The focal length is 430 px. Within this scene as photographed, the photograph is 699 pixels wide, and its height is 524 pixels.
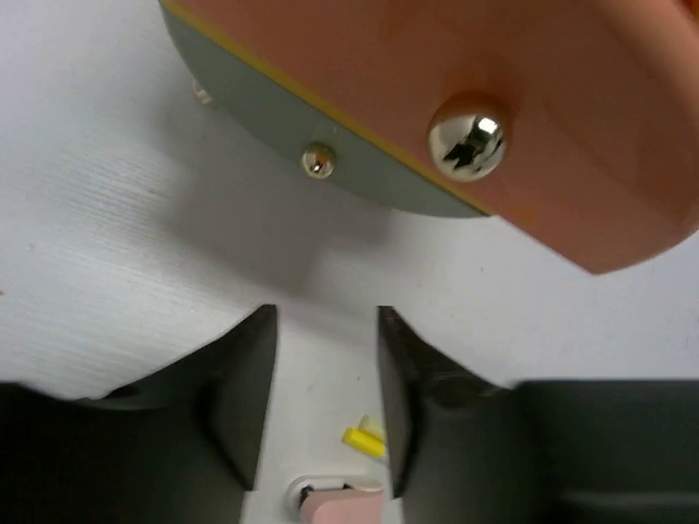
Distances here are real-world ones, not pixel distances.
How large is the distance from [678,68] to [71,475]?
125 mm

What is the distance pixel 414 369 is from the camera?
88 mm

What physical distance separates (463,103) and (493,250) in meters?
0.306

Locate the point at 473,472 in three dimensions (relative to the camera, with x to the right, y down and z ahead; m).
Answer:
(0.015, 0.024, 0.049)

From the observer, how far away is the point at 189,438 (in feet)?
0.207

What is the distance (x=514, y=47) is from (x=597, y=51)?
1.7 centimetres

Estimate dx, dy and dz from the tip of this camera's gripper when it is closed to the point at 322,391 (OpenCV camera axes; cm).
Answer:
(-0.8, 7.5, 16.6)

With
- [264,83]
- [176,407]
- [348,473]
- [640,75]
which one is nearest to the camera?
[176,407]

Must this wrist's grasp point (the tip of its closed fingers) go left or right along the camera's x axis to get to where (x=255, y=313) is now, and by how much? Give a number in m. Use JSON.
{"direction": "left", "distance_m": 0.021}

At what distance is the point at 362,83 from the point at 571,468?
0.117 meters

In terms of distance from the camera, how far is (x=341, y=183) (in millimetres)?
303

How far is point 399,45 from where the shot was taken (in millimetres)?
108

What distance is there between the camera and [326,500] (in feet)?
0.893

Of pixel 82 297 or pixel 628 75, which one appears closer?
pixel 628 75

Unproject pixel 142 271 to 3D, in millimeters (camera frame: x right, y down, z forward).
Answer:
(-126, 3, 272)

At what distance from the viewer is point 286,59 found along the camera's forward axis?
0.421 feet

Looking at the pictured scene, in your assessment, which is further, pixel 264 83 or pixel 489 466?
pixel 264 83

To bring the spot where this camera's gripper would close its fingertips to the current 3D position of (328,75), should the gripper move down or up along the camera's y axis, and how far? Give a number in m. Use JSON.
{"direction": "up", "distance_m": 0.074}

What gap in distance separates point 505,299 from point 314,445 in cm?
21.8

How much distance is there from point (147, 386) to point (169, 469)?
2.1 cm

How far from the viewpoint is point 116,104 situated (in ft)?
0.898

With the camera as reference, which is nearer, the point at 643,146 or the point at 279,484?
the point at 643,146

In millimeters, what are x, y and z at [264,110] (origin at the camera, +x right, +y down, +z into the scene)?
(-44, -90, 249)

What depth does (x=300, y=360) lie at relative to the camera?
0.310 metres

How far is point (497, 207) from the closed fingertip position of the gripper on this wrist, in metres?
0.075

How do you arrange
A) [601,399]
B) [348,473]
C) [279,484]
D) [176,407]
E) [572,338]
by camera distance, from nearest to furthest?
[601,399]
[176,407]
[279,484]
[348,473]
[572,338]

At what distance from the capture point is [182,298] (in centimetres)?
28.0
